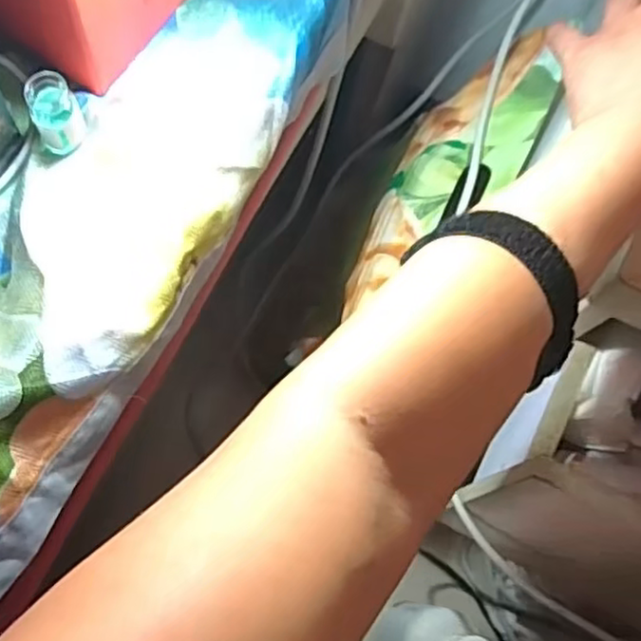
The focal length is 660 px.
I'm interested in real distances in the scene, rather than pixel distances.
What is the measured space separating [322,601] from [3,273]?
0.21 metres

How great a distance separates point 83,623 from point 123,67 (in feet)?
0.91

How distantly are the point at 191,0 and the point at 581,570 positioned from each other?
440 mm

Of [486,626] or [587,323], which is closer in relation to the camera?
[587,323]

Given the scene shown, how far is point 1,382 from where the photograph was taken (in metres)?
0.27

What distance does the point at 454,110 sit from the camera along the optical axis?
1.814 feet

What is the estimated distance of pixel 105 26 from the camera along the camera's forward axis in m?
0.31

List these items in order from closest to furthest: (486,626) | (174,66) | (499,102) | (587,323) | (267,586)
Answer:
(267,586) < (174,66) < (587,323) < (499,102) < (486,626)

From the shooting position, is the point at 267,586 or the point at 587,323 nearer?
the point at 267,586

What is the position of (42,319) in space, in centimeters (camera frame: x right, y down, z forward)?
(-12.4, 0.0, 28.1)

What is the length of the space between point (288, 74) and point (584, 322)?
0.847ft

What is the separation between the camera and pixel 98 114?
1.087 ft

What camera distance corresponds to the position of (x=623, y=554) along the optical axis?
0.47m

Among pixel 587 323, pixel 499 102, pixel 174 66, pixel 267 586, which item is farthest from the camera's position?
pixel 499 102

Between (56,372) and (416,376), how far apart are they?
6.05 inches

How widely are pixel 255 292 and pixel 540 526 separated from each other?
376mm

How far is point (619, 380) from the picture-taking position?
18.00 inches

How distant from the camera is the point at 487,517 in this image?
49.5 cm

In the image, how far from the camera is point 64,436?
28.8cm

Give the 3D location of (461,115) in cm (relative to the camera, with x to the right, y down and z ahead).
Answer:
(9.9, -14.8, 54.6)

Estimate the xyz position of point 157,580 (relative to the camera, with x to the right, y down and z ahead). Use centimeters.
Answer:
(-4.4, 7.0, 16.5)

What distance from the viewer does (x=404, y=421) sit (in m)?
0.23
